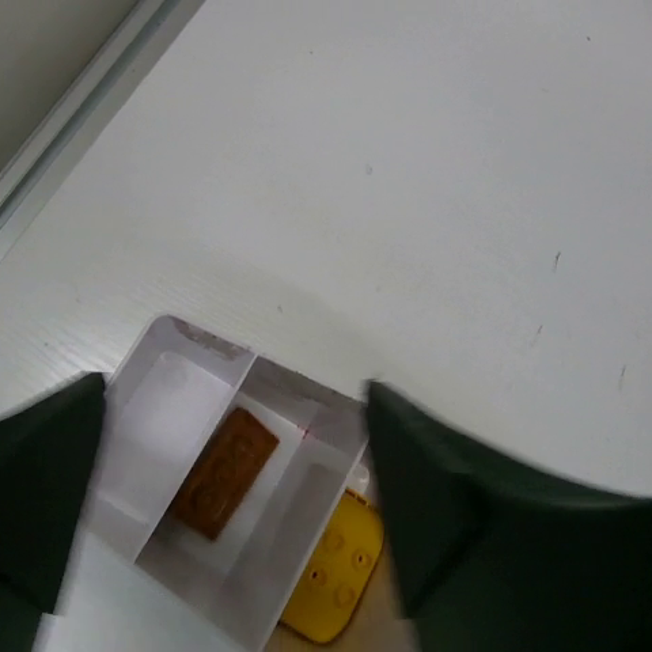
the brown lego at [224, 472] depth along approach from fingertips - 3.9 cm
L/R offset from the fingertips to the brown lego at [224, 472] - left 1.0 cm
